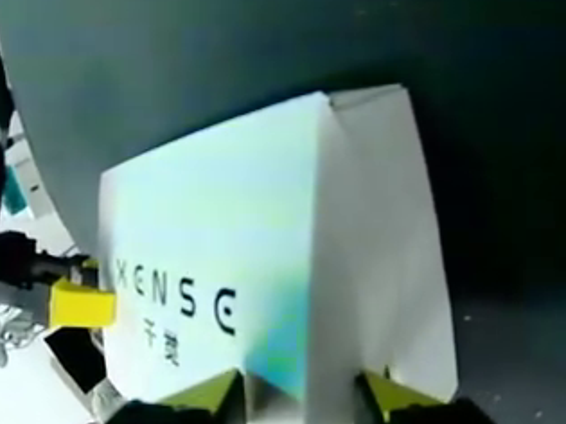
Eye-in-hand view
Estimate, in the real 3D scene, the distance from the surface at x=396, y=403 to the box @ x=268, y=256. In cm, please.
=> 5.2 centimetres
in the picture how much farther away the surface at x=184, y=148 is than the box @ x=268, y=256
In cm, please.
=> 3.9 centimetres
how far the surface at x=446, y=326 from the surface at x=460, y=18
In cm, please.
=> 11.2 centimetres
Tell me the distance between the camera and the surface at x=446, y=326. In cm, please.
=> 13.5 centimetres
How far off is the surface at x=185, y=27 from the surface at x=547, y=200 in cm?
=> 17.7 centimetres
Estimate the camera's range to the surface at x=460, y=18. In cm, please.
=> 9.2 centimetres
